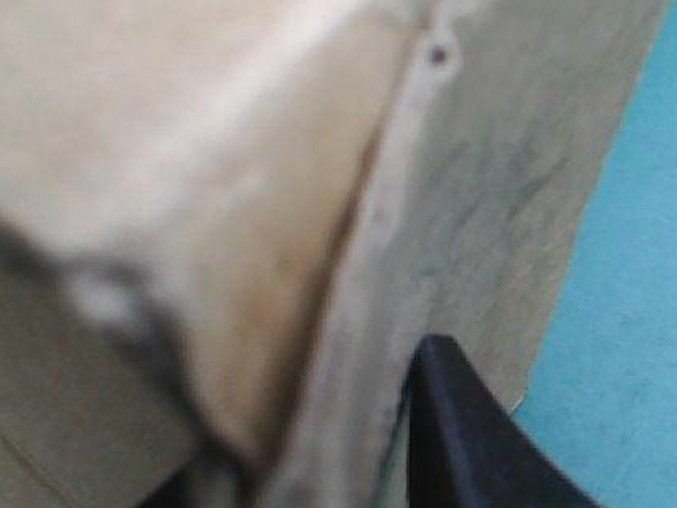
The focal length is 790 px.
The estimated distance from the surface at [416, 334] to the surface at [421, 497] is 2.1 centimeters.
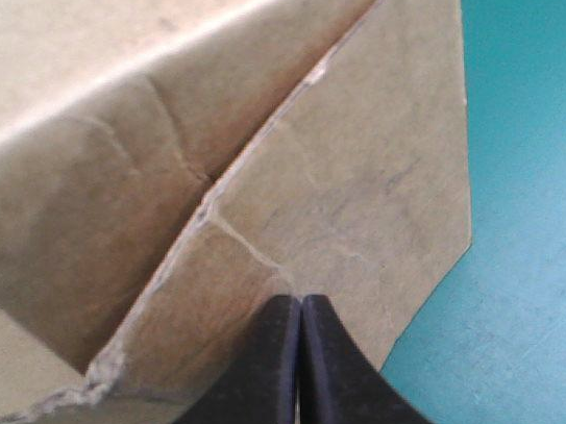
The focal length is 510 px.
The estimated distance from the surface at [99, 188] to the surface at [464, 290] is 20.2 centimeters.
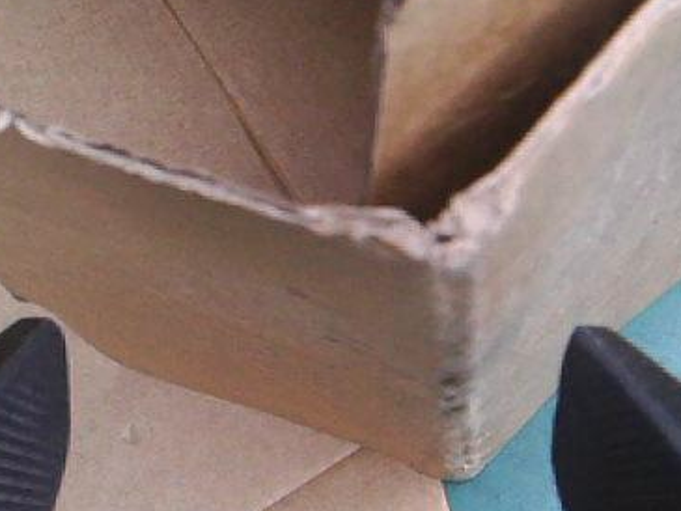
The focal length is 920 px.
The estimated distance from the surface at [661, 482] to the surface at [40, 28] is 27.7 centimeters.
